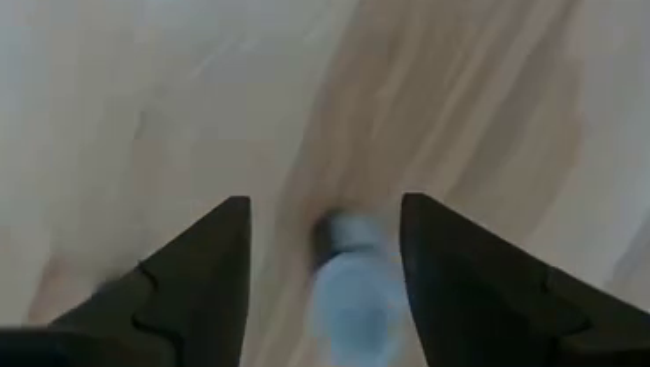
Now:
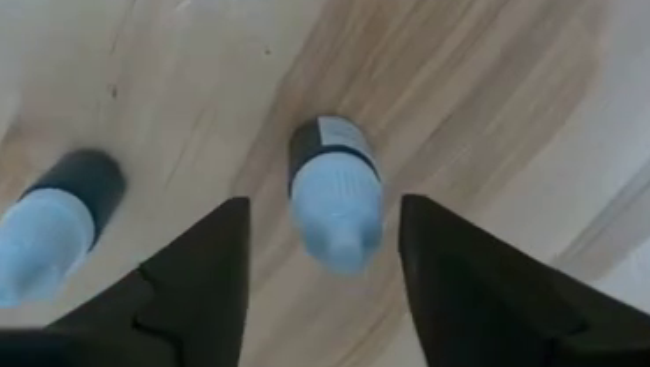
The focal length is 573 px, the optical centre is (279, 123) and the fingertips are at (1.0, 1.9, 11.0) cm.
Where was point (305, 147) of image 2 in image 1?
[319, 248]
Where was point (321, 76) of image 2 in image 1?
[321, 180]
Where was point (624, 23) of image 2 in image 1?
[597, 83]
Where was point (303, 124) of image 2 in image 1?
[313, 227]
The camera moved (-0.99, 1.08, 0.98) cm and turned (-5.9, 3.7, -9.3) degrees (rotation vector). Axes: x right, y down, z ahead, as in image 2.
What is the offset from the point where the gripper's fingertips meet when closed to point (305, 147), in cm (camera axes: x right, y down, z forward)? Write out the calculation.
In image 1: (319, 248)
Lens distortion: small
Without the rotation = (319, 248) rotated by (5.9, -3.7, 9.3) degrees = (266, 189)
Parallax in y = 189 - 147 = 42 px
Pixels from centre = 189 - 123 = 66 px
Depth = (focal length × move down - pixels from centre × move ahead) / parallax = (573 × 1.08 - 66 × 0.98) / 42 = (618.84 - 64.68) / 42 = 554.16 / 42 = 13.2 cm
Right of the camera = (x - centre x) × depth / focal length = (305 - 279) × 13.2 / 573 = 0.6 cm
Down from the camera = (y - centre y) × depth / focal length = (147 - 123) × 13.2 / 573 = 0.6 cm
Offset = (right, down, depth) - fingertips = (0.6, 0.6, 13.2) - (1.0, 1.9, 11.0) = (-0.4, -1.3, 2.2) cm
Would the fingertips close on that exact spot? no
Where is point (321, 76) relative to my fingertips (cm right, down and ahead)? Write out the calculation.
In image 1: (321, 180)
Lens distortion: small
Without the rotation = (321, 180) rotated by (5.9, -3.7, 9.3) degrees = (279, 124)
Parallax in y = 124 - 76 = 48 px
Pixels from centre = 124 - 123 = 1 px
Depth = (focal length × move down - pixels from centre × move ahead) / parallax = (573 × 1.08 - 1 × 0.98) / 48 = (618.84 - 0.98) / 48 = 617.86 / 48 = 12.9 cm
Right of the camera = (x - centre x) × depth / focal length = (321 - 279) × 12.9 / 573 = 0.9 cm
Down from the camera = (y - centre y) × depth / focal length = (76 - 123) × 12.9 / 573 = -1.1 cm
Offset = (right, down, depth) - fingertips = (0.9, -1.1, 12.9) - (1.0, 1.9, 11.0) = (-0.1, -3.0, 1.9) cm
Would the fingertips close on that exact spot? no
